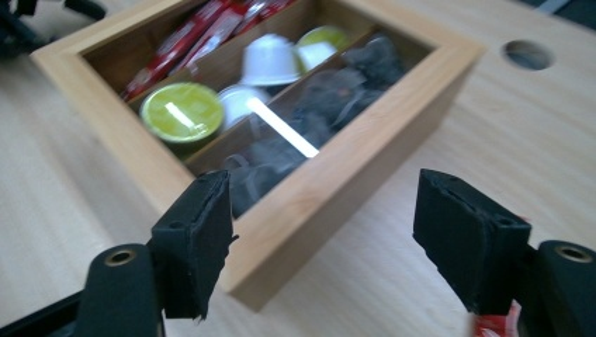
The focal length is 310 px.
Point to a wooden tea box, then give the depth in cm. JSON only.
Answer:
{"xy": [364, 159], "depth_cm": 17.2}

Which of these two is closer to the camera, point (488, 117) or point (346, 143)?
point (346, 143)

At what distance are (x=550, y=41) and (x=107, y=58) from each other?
450 mm

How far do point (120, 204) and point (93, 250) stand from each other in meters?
0.040

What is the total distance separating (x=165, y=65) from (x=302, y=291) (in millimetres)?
215

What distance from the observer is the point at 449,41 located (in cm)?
22.6

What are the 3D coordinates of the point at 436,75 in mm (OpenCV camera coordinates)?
(94, -63, 206)

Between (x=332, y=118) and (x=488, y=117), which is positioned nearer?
(x=332, y=118)

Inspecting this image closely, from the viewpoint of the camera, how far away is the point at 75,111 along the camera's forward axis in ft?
1.000

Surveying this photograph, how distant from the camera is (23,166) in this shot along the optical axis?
0.273 m

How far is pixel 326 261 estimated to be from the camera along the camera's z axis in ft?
0.733

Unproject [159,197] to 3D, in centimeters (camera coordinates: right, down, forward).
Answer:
(-7.3, 1.5, 16.1)

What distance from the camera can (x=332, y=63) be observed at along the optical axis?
0.223 metres

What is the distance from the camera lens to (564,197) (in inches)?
9.62

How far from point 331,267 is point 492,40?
0.320 meters

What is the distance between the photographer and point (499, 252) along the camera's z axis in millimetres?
66

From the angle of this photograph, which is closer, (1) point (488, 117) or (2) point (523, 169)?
(2) point (523, 169)

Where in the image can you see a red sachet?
[496,327]

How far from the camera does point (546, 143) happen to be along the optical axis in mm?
272
